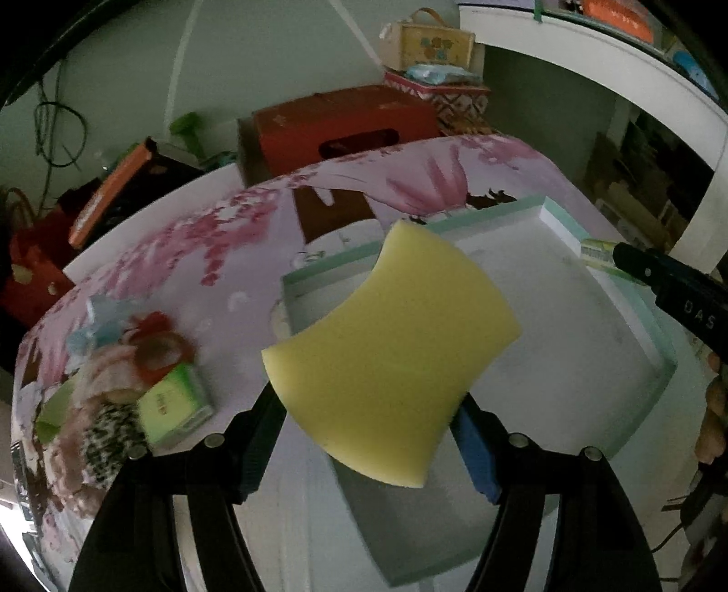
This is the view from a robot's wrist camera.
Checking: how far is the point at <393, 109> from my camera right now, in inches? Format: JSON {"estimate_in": 15.8}
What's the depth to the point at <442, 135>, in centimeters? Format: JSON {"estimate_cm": 50.5}
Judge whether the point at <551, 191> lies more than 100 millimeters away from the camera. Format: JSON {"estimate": true}
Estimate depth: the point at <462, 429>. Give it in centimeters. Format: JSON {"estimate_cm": 9.3}
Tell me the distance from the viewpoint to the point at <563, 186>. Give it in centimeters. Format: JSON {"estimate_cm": 30.2}
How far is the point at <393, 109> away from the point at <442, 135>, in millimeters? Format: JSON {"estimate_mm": 159}
